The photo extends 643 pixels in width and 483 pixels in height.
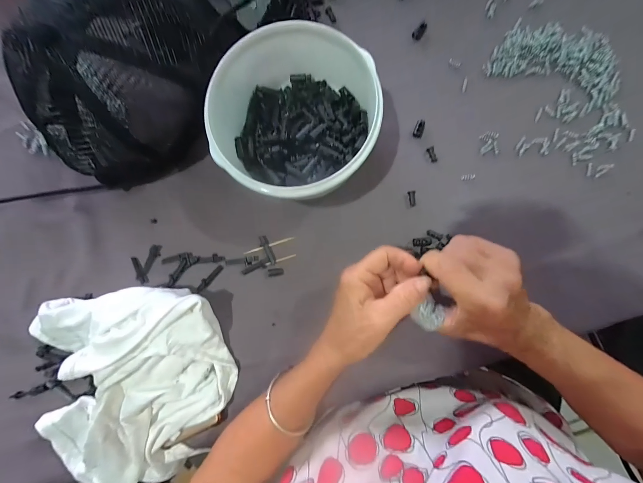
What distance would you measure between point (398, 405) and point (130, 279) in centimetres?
33.4

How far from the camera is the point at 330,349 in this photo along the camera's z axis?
245 mm

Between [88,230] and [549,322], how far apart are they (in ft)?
1.625

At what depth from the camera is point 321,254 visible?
0.316 m

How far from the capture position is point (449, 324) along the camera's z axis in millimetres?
237

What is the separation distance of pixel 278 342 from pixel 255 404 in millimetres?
63

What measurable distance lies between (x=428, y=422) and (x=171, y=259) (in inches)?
12.82

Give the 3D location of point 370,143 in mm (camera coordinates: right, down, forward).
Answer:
(44, -88, 248)

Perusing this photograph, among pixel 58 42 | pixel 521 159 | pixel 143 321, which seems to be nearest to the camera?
pixel 58 42

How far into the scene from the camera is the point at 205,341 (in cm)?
29.3

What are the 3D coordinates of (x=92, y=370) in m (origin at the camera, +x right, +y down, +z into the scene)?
(-0.227, 0.127, 0.275)

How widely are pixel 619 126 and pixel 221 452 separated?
0.532 m

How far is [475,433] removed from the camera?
0.223 m

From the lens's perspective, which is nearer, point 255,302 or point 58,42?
point 58,42

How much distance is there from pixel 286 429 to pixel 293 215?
21.3 centimetres

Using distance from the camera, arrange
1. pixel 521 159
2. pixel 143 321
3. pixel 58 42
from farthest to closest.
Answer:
pixel 521 159 → pixel 143 321 → pixel 58 42

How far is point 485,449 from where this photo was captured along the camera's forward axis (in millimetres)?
209

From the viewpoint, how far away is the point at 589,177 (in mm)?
299

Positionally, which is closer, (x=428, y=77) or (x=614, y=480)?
(x=614, y=480)

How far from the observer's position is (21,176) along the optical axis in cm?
34.6

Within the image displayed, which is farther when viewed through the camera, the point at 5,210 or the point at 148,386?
the point at 5,210

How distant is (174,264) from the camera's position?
327 mm

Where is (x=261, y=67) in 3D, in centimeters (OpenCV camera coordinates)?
(-6.6, -19.0, 30.2)
